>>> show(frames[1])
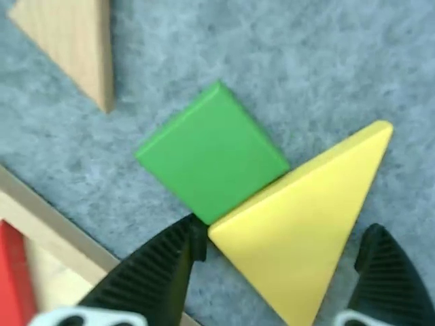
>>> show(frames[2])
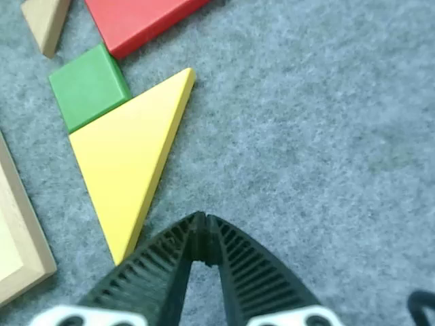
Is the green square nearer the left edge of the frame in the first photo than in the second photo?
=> No
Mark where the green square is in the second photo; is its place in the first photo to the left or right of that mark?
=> Right
